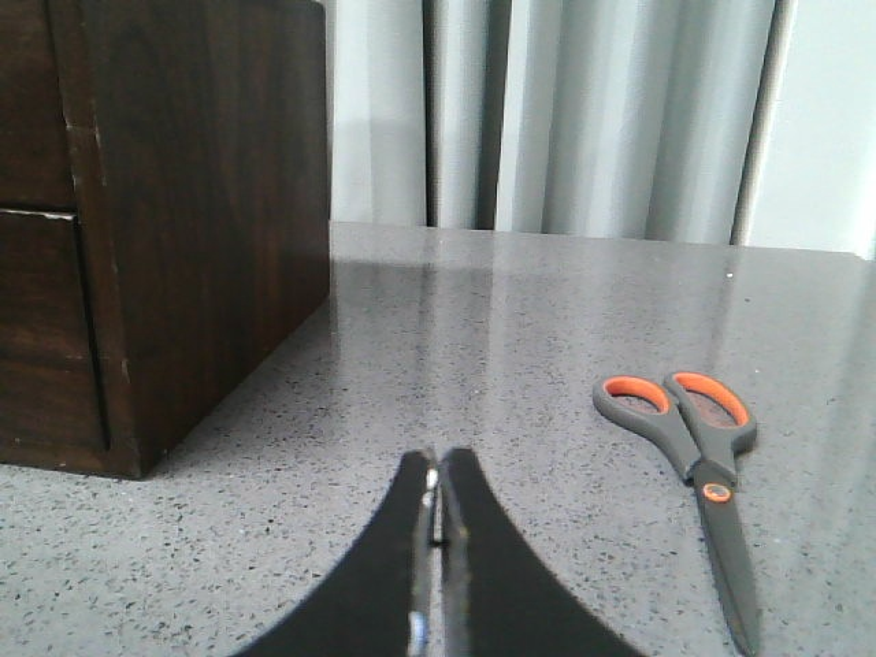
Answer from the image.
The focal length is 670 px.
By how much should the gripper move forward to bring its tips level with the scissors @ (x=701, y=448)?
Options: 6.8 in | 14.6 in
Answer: 6.8 in
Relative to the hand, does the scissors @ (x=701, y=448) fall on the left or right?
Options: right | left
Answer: right
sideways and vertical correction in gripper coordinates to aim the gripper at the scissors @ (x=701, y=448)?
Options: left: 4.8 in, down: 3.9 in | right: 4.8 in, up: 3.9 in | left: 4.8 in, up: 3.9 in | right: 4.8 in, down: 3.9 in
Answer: right: 4.8 in, down: 3.9 in
